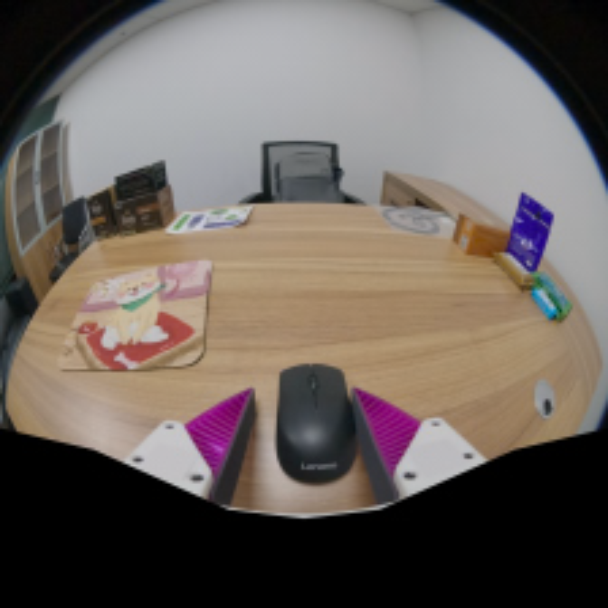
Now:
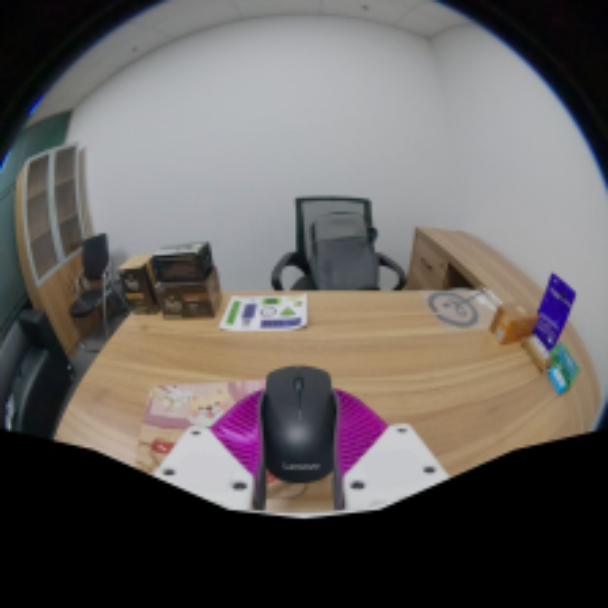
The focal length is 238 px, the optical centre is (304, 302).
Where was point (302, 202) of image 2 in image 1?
[269, 146]
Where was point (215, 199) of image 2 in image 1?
[187, 152]
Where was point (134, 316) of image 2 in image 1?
[96, 242]
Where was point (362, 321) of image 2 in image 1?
[305, 220]
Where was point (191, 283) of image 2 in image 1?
[144, 196]
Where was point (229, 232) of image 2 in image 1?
[199, 182]
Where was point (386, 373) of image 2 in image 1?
[322, 255]
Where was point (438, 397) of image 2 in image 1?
[384, 280]
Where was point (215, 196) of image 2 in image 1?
[187, 149]
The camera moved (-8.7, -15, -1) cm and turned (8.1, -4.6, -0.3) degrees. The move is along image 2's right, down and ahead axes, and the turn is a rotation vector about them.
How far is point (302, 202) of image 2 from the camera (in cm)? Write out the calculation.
Match in image 1: (269, 146)
Lens distortion: too large to triangulate
Estimated depth ≈ 122.6 cm
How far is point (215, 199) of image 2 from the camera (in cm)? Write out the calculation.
Match in image 1: (187, 152)
Lens distortion: too large to triangulate
Estimated depth ≈ 152.2 cm
